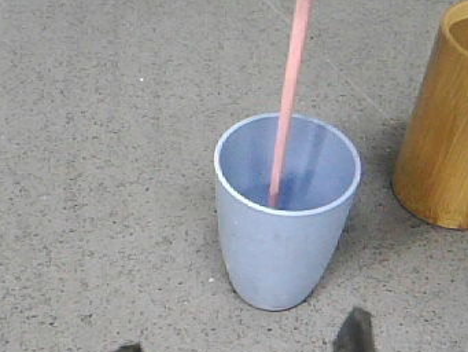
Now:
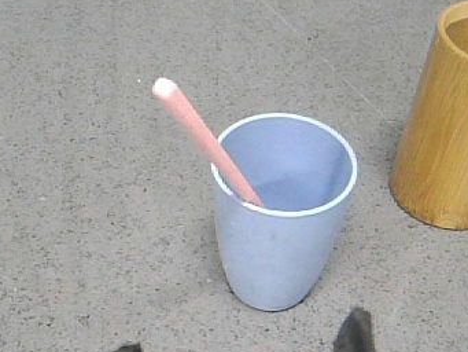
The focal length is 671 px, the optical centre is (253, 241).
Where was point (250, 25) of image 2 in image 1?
[252, 24]
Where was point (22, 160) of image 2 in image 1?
[24, 158]
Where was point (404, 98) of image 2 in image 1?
[406, 97]
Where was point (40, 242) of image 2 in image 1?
[42, 241]
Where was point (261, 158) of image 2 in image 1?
[264, 158]
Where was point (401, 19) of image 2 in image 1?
[403, 19]
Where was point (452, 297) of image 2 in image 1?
[454, 297]
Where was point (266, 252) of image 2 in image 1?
[269, 251]
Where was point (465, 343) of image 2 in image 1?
out of view
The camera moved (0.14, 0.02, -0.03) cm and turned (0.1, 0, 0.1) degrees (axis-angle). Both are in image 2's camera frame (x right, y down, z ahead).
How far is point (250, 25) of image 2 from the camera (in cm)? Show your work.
Same point in image 1: (252, 24)
Lens distortion: small
Without the rotation = (252, 24) rotated by (-0.1, 0, -0.1) degrees = (252, 25)
Parallax in x = 252 - 250 = 2 px, too small to triangulate
Estimated depth ≈ 63.2 cm
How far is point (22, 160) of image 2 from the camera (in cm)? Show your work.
Same point in image 1: (24, 158)
Lens distortion: small
Without the rotation = (24, 158) rotated by (-0.1, 0, -0.1) degrees = (24, 160)
Parallax in x = 24 - 22 = 2 px, too small to triangulate
Estimated depth ≈ 50.0 cm
